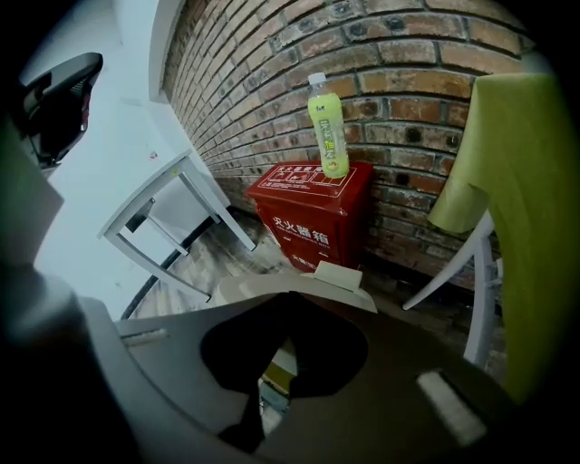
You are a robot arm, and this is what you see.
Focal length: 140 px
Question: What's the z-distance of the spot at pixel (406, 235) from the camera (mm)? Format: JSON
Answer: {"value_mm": 382}

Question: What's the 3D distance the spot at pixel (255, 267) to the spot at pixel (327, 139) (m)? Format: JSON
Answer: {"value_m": 0.838}

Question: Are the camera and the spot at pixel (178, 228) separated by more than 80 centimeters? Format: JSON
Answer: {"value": true}

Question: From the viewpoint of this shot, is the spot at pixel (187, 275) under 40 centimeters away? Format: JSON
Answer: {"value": false}

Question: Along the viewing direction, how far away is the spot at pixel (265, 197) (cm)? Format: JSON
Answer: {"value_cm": 37.5}

